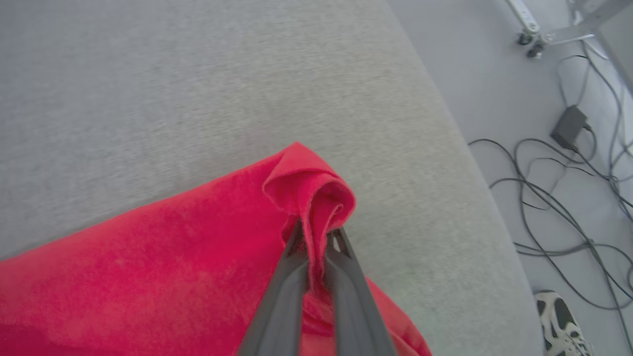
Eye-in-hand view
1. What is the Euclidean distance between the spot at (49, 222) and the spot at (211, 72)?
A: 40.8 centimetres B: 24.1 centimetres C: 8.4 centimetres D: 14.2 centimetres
D: 14.2 centimetres
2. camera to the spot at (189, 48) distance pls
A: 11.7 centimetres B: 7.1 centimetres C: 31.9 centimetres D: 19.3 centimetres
D: 19.3 centimetres
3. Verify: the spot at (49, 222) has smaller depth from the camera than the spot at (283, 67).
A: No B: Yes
B: Yes
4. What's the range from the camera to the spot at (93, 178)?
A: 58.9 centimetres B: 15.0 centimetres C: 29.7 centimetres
B: 15.0 centimetres
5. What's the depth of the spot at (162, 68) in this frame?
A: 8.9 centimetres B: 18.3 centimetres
B: 18.3 centimetres
